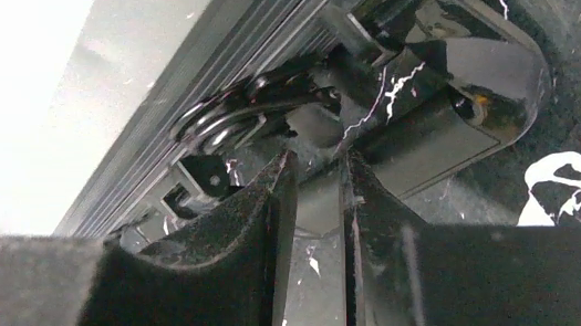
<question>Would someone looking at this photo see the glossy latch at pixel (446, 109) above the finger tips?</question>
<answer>yes</answer>
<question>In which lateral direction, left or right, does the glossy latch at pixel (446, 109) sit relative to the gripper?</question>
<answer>right</answer>
